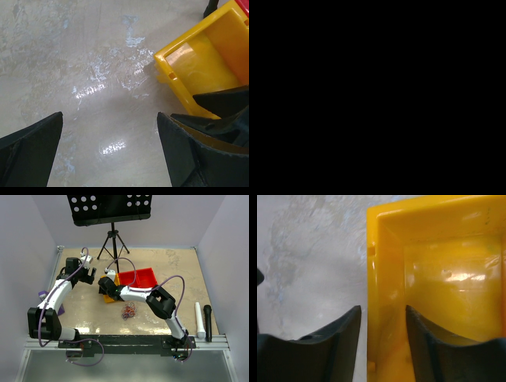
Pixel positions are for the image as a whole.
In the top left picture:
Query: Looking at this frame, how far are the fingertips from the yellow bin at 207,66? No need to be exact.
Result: about 8 inches
